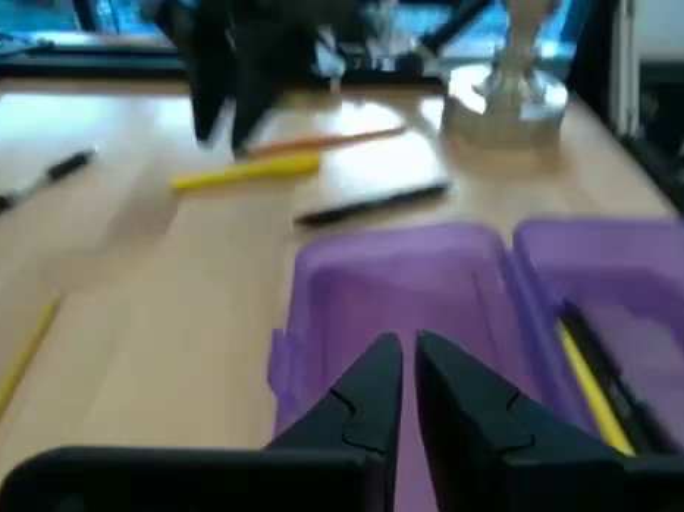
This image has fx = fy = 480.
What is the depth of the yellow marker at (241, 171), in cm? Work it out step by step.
True size ~ 13.0 cm
Endpoints: (171, 181), (318, 162)
Apparent size = sqrt((318 - 171)**2 + (181 - 162)**2) = 148 px
Depth = focal length * true size / apparent size = 480 * 13.0 / 148 = 42.2 cm
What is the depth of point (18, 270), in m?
0.330
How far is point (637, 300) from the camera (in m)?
0.317
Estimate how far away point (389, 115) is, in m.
0.526
